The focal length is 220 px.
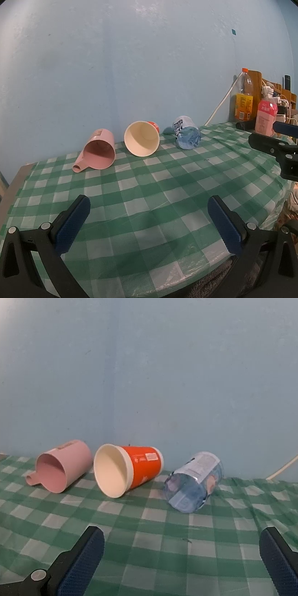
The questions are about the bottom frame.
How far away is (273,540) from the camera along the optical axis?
82 mm

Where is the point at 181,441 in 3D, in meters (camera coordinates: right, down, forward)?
(0.068, -0.013, 0.467)

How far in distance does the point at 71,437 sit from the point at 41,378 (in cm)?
15.8

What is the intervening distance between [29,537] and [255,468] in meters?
0.47

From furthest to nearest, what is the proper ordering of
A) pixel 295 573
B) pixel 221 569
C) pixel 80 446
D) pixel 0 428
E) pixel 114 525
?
pixel 0 428 → pixel 80 446 → pixel 114 525 → pixel 221 569 → pixel 295 573

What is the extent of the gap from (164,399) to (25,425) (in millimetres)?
332

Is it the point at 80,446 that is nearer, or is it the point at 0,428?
the point at 80,446

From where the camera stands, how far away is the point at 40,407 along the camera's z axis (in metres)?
0.46

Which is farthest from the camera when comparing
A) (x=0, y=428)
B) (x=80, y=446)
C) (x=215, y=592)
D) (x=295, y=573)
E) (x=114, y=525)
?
(x=0, y=428)

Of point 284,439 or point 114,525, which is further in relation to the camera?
point 284,439

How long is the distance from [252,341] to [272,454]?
26.9 centimetres

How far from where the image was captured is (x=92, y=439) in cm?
47.4

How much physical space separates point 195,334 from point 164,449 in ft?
0.84

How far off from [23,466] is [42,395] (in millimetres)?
162

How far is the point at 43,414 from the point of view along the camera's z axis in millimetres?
466

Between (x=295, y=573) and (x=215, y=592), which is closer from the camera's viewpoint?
(x=295, y=573)

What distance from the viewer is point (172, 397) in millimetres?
449

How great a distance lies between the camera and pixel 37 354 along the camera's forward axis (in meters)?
0.44

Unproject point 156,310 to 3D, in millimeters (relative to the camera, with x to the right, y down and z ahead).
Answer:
(4, -293, 411)

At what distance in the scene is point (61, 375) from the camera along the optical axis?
44.7cm

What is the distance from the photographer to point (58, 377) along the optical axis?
0.45 metres

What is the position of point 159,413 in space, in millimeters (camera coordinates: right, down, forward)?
(20, -69, 457)

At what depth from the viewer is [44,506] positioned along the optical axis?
0.965ft
